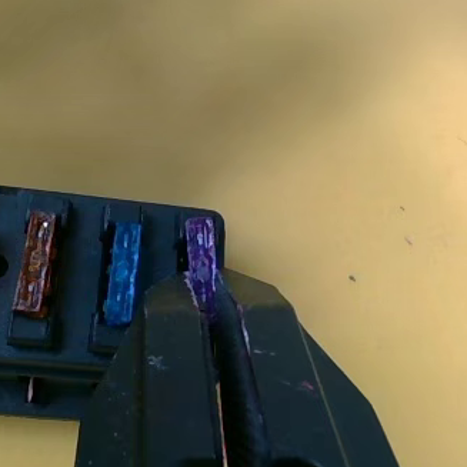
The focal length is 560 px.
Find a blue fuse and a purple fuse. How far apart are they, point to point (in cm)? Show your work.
Blue fuse: at (126, 246), depth ≈ 11.7 cm
Purple fuse: at (199, 229), depth ≈ 11.1 cm
Difference in the image plane ≈ 1.5 cm
Depth difference = 11.7 - 11.1 = 0.6 cm
Distance = √(difference in the image plane² + depth difference²) = √(1.5² + 0.6²) = 1.6 cm
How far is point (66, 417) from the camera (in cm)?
12.4
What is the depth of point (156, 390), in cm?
6.4
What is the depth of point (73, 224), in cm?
12.1
